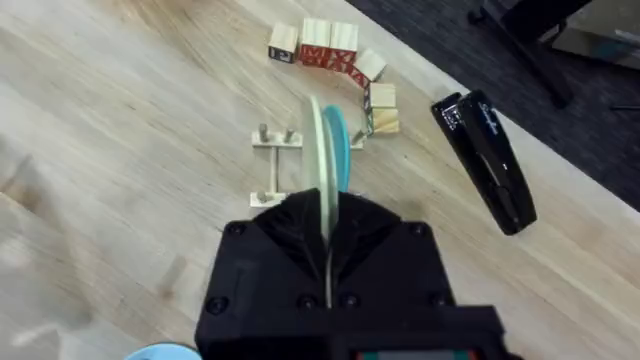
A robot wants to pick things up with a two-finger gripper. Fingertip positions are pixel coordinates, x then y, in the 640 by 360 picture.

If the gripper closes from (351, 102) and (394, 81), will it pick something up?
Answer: Yes

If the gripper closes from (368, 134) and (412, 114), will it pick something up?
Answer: No

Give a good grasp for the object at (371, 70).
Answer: [[318, 81], [365, 29]]

